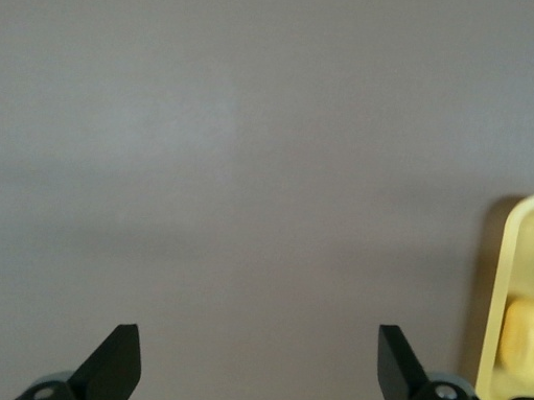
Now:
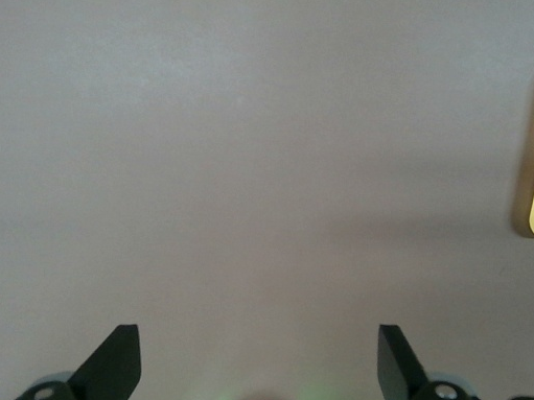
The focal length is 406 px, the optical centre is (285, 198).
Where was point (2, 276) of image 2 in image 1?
out of view
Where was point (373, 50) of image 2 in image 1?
[274, 167]
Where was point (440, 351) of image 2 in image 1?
out of view
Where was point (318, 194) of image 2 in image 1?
[207, 332]
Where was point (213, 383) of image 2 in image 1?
out of view
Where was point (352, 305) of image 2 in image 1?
out of view
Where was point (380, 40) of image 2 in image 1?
[283, 155]
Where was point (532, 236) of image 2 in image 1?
out of view
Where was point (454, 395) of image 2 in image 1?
on the gripper
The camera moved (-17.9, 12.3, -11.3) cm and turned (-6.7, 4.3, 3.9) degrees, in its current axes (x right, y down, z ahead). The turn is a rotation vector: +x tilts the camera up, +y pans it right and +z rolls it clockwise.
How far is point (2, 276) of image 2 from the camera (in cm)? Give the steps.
Same point in image 1: out of view, so can't triangulate
Estimated depth ≈ 70.1 cm
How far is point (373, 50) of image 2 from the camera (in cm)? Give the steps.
Same point in image 1: (274, 167)
Lens distortion: small
With the camera's turn undone = (274, 167) rotated by (6.7, -4.3, -3.9) degrees = (239, 120)
Disparity in x = 239 - 373 = -134 px
Pixels from centre = 239 - 285 = -46 px
Depth = (focal length · move right - pixels from centre · move ahead) / disparity = (406 · (-17.9) - (-46) · (-11.3)) / (-134) = (-7267.4 - 519.8) / (-134) = -7787.2 / (-134) = 58.1 cm
